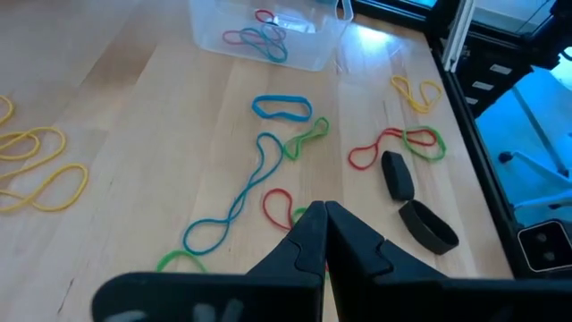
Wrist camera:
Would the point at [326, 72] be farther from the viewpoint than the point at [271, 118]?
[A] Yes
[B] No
[A]

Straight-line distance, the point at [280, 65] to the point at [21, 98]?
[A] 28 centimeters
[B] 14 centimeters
[A]

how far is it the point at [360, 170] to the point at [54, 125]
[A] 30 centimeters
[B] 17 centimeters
[A]

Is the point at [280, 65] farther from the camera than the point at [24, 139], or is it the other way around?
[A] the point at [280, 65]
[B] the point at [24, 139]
[A]

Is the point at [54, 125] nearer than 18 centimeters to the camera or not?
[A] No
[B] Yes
[A]

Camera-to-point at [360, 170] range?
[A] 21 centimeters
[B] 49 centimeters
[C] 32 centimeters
[C]

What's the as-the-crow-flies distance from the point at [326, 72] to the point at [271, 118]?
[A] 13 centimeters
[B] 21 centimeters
[A]

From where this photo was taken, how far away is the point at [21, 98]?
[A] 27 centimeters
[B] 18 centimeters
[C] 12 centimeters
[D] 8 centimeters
[A]

